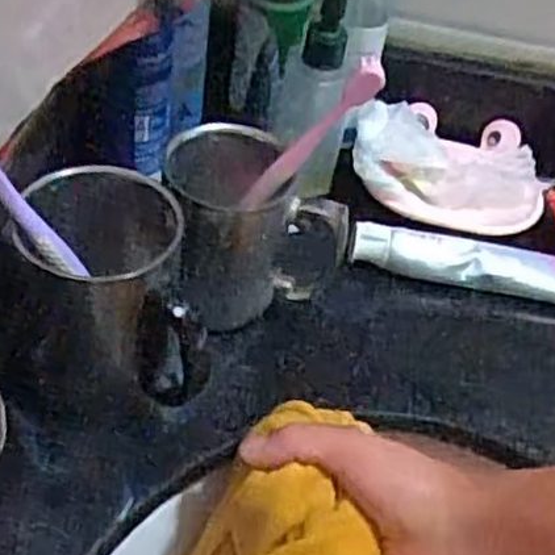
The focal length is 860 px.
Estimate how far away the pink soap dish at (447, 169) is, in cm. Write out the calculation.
Endpoints: (352, 150), (544, 189)
Physical span: about 14.2 cm
Span in the image = sqrt((544 - 352)^2 + (189 - 150)^2) = 196 px
Depth = focal length * physical span / span in the image = 860 * 14.2 / 196 = 62.3 cm
